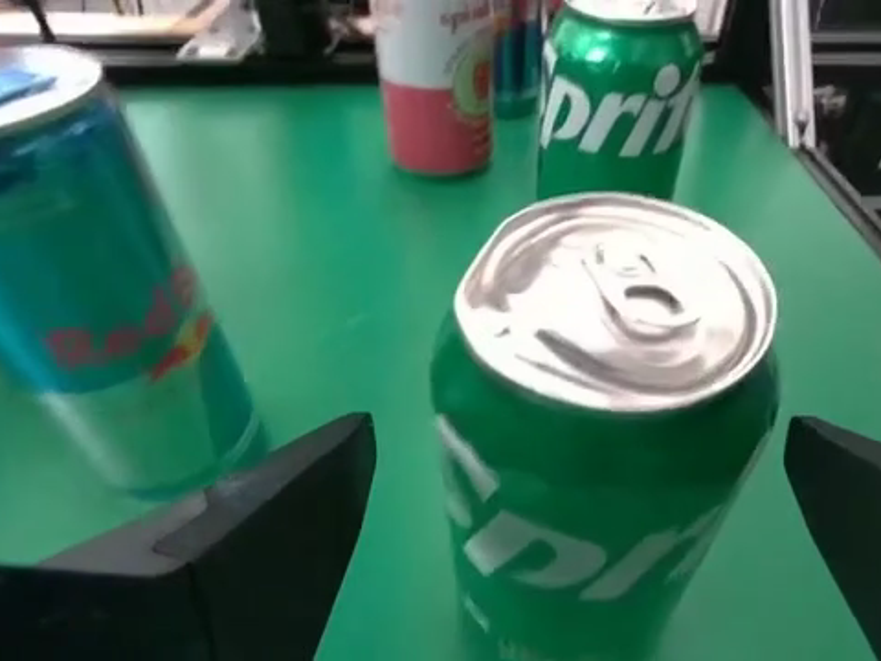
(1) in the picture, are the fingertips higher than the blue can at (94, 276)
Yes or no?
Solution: No.
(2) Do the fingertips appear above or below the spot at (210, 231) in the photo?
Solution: In the photo, the fingertips are below the spot at (210, 231).
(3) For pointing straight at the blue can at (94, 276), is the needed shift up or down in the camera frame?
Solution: Up, as the camera sees it.
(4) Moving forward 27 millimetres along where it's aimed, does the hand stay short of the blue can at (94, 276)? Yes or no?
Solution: yes
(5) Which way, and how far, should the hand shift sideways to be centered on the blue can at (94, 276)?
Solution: Close to 113 millimetres to the left.
